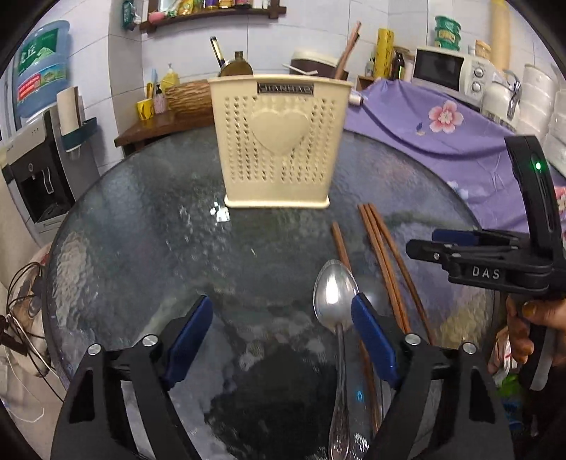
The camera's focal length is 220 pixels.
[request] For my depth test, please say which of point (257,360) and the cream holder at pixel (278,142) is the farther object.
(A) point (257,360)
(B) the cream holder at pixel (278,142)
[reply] (B) the cream holder at pixel (278,142)
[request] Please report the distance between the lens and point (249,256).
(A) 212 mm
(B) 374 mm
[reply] (A) 212 mm
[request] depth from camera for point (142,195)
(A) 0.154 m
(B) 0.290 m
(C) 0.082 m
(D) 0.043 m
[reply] (B) 0.290 m
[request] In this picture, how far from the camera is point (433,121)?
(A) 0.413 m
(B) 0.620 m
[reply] (B) 0.620 m
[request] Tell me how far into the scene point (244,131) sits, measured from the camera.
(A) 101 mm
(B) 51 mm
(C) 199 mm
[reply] (C) 199 mm
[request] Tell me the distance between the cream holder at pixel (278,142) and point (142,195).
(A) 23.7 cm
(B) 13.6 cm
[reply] (A) 23.7 cm
